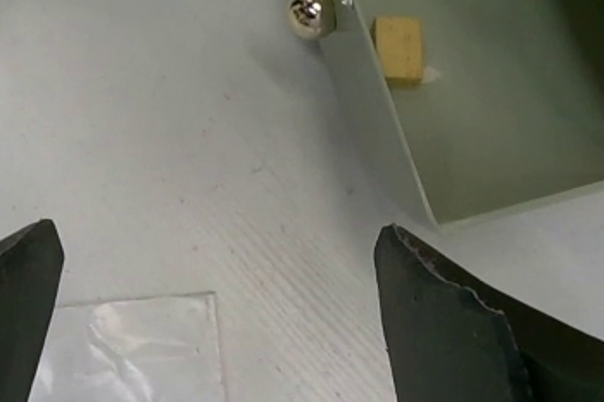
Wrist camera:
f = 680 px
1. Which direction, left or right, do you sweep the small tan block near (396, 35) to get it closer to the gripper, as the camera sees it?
left
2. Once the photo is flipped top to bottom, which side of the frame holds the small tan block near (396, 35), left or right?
right
